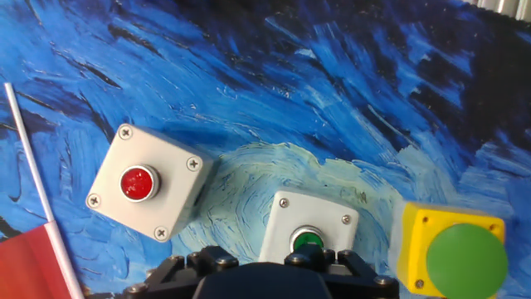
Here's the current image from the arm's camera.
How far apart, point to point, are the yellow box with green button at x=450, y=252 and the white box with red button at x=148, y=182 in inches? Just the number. 9.3
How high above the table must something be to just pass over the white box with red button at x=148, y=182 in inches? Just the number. 3.7
